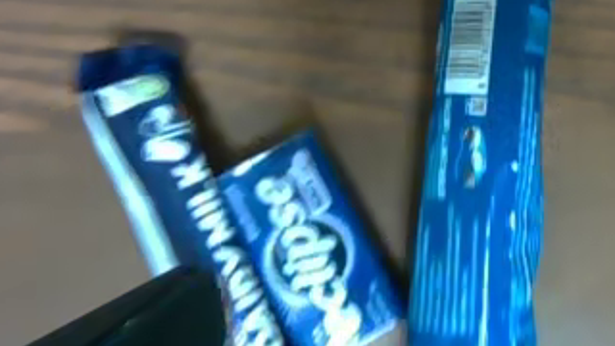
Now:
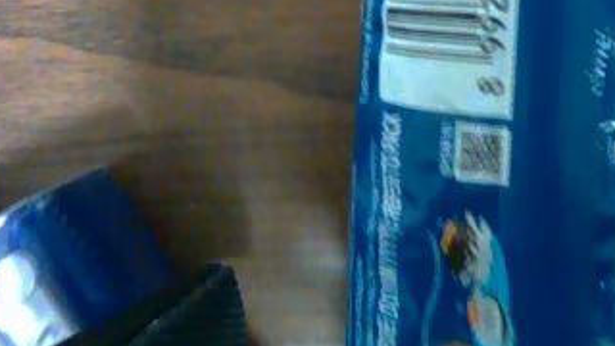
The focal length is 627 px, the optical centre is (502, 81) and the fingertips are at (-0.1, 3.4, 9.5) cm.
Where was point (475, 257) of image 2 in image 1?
[475, 139]
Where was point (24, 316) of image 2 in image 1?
[302, 174]
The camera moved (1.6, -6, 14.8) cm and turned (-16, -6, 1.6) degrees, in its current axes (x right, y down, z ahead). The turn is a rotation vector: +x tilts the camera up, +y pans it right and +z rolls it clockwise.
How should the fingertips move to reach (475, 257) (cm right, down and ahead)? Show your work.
Same point in image 1: (475, 139)
Lens distortion: small
Corrected for the turn = (475, 139) rotated by (16, 6, -1.6) degrees = (540, -38)
Shift in y = -38 - 257 = -295 px
Pixels from centre = -38 - 81 = -119 px
Depth = (focal length * move down - pixels from centre * move ahead) / shift = (627 * (-6) - (-119) * 14.8) / (-295) = (-3762 - (-1761.2)) / (-295) = -2000.8 / (-295) = 6.8 cm
Right of the camera = (x - centre x) * depth / focal length = (475 - 502) * 6.8 / 627 = -0.3 cm
Down from the camera = (y - centre y) * depth / focal length = (257 - 81) * 6.8 / 627 = 1.9 cm
From the fingertips = (right, down, depth) - fingertips = (-0.3, 1.9, 6.8) - (-0.1, 3.4, 9.5) = (-0.2, -1.5, -2.7) cm
If I closed now, would that point be between the fingertips? no
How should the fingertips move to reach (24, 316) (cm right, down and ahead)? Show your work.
Same point in image 1: (302, 174)
Lens distortion: small
Corrected for the turn = (302, 174) rotated by (16, 6, -1.6) degrees = (373, 2)
Shift in x = 373 - 24 = 349 px
Pixels from centre = 373 - 502 = -129 px
Depth = (focal length * move right - pixels from centre * move ahead) / shift = (627 * 1.6 - (-129) * 14.8) / 349 = (1003.2 - (-1909.2)) / 349 = 2912.4 / 349 = 8.3 cm
Right of the camera: about -6.5 cm
Down from the camera: about 3.2 cm
From the fingertips = (right, down, depth) - fingertips = (-6.5, 3.2, 8.3) - (-0.1, 3.4, 9.5) = (-6.4, -0.2, -1.2) cm
If I closed now, would that point be between the fingertips? no
